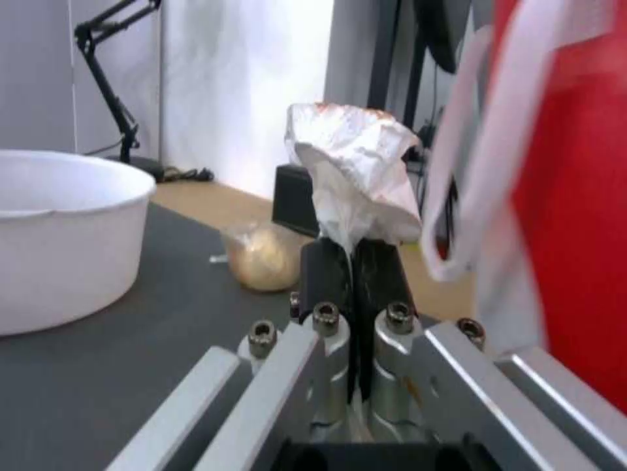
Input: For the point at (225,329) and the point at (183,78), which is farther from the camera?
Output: The point at (183,78)
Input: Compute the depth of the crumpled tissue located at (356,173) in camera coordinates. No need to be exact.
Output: Roughly 11 cm
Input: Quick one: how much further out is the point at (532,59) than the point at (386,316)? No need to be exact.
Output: Roughly 4 cm
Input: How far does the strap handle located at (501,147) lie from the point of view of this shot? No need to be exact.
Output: Roughly 14 cm
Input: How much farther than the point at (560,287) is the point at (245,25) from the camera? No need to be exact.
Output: Roughly 70 cm
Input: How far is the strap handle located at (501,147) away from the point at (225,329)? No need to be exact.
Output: Roughly 30 cm
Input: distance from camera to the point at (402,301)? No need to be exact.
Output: Roughly 10 cm
